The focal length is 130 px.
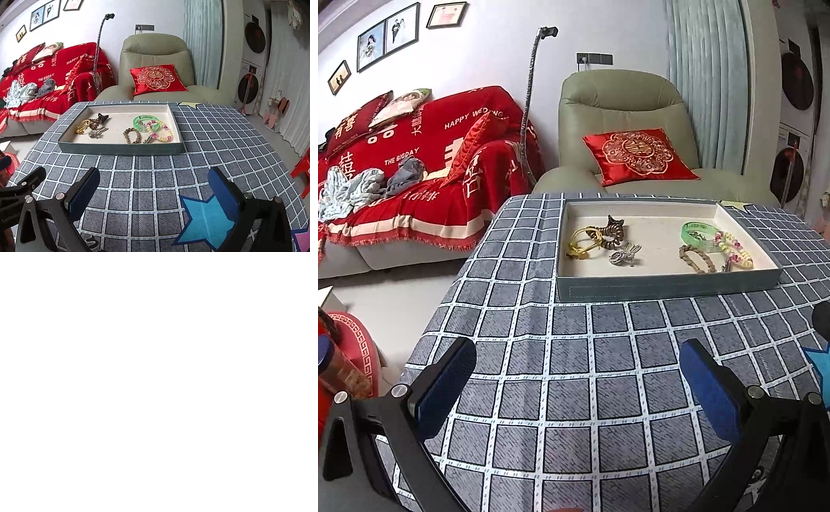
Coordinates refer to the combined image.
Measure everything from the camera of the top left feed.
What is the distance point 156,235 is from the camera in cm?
13.0

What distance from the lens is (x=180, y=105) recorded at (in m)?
0.509

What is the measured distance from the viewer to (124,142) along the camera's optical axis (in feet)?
0.980

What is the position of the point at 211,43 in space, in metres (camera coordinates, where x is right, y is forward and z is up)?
(0.526, 0.933, 0.778)

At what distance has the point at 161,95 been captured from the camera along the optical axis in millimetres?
861

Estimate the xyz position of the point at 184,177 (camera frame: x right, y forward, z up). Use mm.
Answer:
(54, 220, -96)

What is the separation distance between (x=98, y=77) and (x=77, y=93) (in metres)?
0.361

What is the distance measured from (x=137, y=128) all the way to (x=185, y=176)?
17.8 cm

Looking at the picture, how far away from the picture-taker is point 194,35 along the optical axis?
115.5 centimetres

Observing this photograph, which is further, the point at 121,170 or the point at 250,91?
the point at 250,91

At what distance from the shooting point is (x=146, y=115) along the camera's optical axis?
1.268 ft

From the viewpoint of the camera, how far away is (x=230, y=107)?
530 millimetres

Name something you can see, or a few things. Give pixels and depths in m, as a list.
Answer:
- tray (123,151): 0.257 m

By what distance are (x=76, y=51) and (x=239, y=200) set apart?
1801mm

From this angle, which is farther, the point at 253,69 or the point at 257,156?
the point at 253,69

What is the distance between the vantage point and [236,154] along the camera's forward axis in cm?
26.9

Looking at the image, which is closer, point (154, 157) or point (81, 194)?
point (81, 194)

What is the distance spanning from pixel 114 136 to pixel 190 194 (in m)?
0.226
